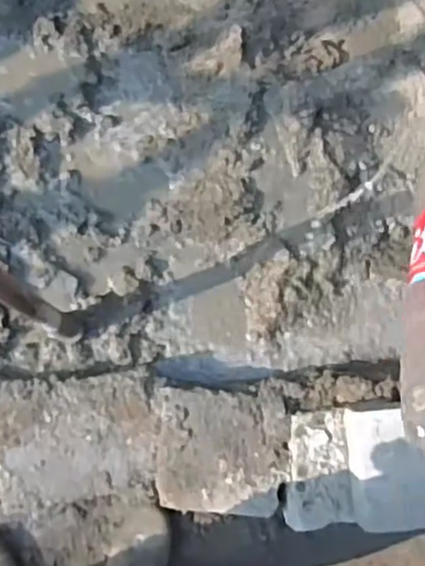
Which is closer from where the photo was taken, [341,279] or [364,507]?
[364,507]

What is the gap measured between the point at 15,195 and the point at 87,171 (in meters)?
0.148

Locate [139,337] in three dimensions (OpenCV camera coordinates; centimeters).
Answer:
(-13.9, 10.3, 131.4)

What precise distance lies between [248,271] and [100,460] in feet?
1.490

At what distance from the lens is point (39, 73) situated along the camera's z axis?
1.378 m

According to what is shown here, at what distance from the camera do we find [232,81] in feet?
4.461

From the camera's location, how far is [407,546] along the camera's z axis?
1.334 meters

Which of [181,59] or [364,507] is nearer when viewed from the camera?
[364,507]

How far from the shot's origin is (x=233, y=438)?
47.61 inches

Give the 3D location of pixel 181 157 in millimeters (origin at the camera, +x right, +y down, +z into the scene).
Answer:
(-64, -245, 1391)

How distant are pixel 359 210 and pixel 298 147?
17.5 cm

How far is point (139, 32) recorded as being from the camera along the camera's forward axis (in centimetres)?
143.6

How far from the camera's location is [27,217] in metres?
1.319

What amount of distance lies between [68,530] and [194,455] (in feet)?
0.945

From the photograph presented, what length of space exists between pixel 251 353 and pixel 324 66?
2.001 ft

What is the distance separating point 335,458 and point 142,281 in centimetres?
47.3

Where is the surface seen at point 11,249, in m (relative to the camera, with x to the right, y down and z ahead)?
(-0.374, -0.061, 1.290)

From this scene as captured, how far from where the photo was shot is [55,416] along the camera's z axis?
118.5cm

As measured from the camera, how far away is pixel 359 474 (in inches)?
45.80

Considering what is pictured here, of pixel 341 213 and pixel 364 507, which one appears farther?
pixel 341 213

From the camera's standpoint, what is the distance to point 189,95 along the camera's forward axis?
1.413m
